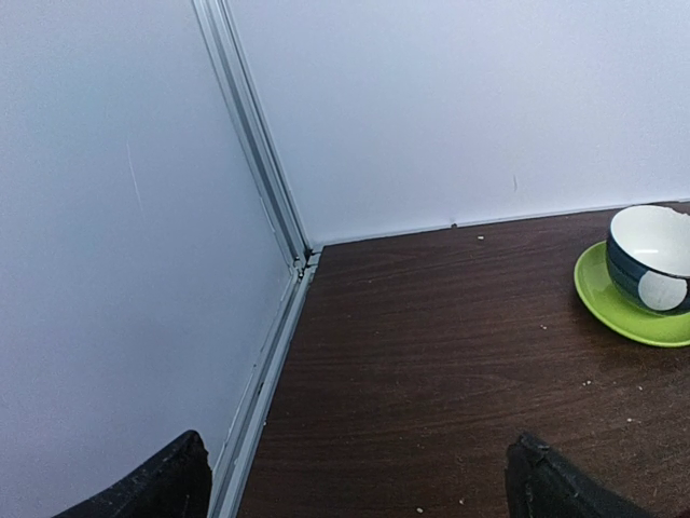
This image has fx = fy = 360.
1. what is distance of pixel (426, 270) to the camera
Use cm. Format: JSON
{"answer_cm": 38.7}
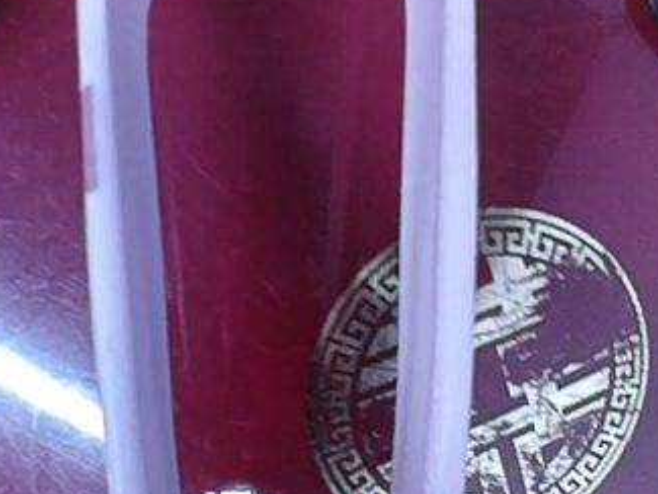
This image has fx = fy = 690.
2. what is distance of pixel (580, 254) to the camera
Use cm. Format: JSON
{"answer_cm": 12.4}
